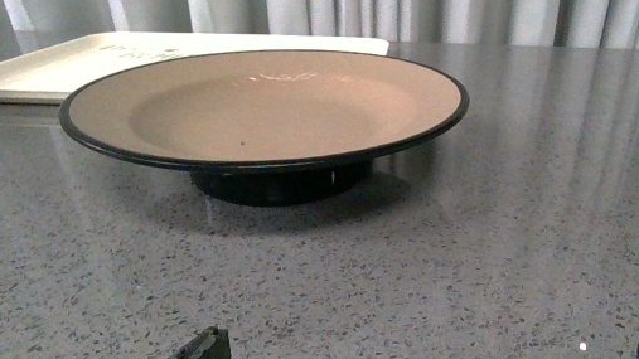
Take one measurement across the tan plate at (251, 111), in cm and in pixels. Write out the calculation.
True size ≈ 20.1 cm
Opposite edges: (61, 110), (465, 110)
Apparent size = 465 − 61 = 404 px
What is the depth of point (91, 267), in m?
0.22
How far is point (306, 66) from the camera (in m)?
0.37
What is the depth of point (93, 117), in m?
0.25
